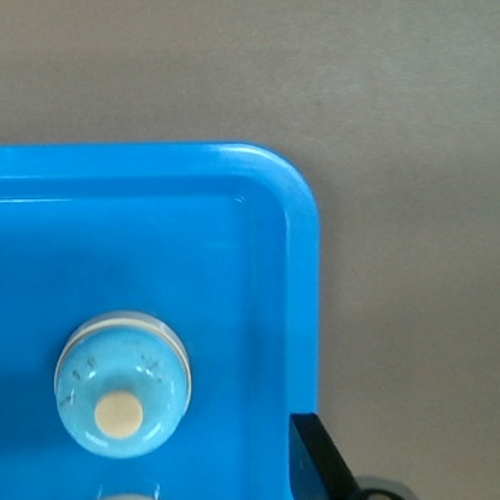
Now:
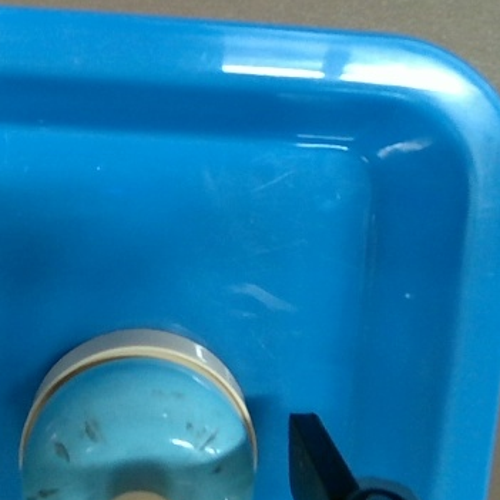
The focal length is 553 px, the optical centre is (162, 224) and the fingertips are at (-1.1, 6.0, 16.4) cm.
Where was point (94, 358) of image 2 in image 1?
[91, 328]
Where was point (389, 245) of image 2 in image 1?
[256, 250]
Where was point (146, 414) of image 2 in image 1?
[119, 352]
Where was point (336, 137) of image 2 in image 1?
[218, 191]
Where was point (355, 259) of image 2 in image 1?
[240, 260]
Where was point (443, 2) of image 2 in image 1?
[279, 106]
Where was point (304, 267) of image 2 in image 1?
[209, 266]
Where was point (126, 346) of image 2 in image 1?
[108, 320]
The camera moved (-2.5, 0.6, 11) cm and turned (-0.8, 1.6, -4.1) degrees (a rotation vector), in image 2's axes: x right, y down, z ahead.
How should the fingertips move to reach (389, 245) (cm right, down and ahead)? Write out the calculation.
Match in image 1: (256, 250)
Lens distortion: small
Corrected for the turn = (256, 250) rotated by (0.8, -1.6, 4.1) degrees = (238, 248)
Disparity in x = 238 − 389 = -151 px
Pixels from centre = 238 − 162 = 76 px
Depth = (focal length × move right − pixels from centre × move ahead) / disparity = (553 × (-2.5) − 76 × 11) / (-151) = (-1382.5 − 836) / (-151) = -2218.5 / (-151) = 14.7 cm
Right of the camera = (x − centre x) × depth / focal length = (389 − 162) × 14.7 / 553 = 6.0 cm
Down from the camera = (y − centre y) × depth / focal length = (245 − 224) × 14.7 / 553 = 0.6 cm
Offset = (right, down, depth) − fingertips = (6.0, 0.6, 14.7) − (-1.1, 6.0, 16.4) = (7.1, -5.4, -1.7) cm
Between the fingers? no
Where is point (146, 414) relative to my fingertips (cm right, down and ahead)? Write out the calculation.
Match in image 1: (119, 352)
Lens distortion: small
Corrected for the turn = (119, 352) rotated by (0.8, -1.6, 4.1) degrees = (95, 340)
Disparity in y = 340 − 414 = -74 px
Pixels from centre = 340 − 224 = 116 px
Depth = (focal length × move down − pixels from centre × move ahead) / disparity = (553 × 0.6 − 116 × 11) / (-74) = (331.8 − 1276) / (-74) = -944.2 / (-74) = 12.8 cm
Right of the camera = (x − centre x) × depth / focal length = (146 − 162) × 12.8 / 553 = -0.4 cm
Down from the camera = (y − centre y) × depth / focal length = (414 − 224) × 12.8 / 553 = 4.4 cm
Offset = (right, down, depth) − fingertips = (-0.4, 4.4, 12.8) − (-1.1, 6.0, 16.4) = (0.7, -1.6, -3.6) cm
Between the fingers? no
